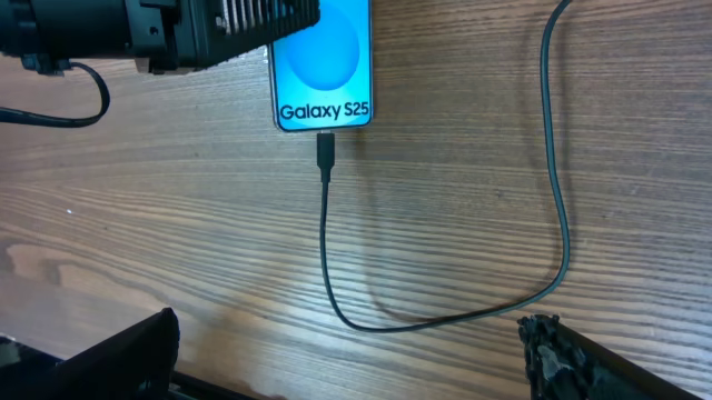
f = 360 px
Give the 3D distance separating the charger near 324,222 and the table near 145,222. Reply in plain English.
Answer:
My estimate is 22.8 cm.
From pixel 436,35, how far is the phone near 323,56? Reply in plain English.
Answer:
Somewhere around 7.4 cm.
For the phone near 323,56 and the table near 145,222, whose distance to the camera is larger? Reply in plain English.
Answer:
It would be the table.
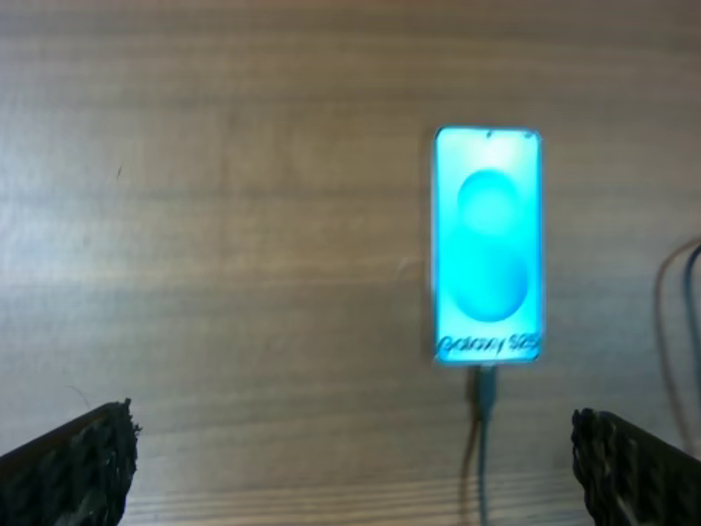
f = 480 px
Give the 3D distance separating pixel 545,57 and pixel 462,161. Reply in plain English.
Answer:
My estimate is 9.6 cm.
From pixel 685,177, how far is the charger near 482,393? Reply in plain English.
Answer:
Somewhere around 20.7 cm.
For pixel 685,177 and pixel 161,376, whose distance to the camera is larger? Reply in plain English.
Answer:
It would be pixel 685,177.
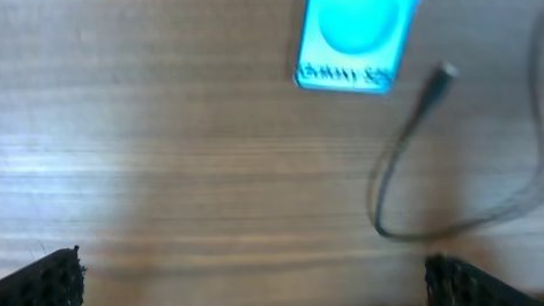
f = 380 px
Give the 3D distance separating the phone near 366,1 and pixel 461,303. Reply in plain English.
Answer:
My estimate is 17.7 cm.
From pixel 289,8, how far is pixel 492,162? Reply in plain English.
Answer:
Somewhere around 21.6 cm.
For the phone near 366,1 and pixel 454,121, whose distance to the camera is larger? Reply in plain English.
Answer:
It would be pixel 454,121.
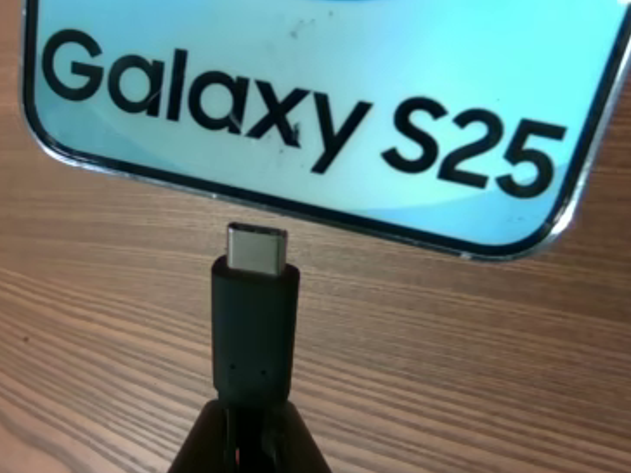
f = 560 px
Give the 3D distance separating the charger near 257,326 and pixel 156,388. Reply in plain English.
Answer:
My estimate is 29.2 cm.
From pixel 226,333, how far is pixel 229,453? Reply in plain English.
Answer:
Somewhere around 1.7 cm.
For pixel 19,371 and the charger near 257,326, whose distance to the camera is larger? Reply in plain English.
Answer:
It would be pixel 19,371.
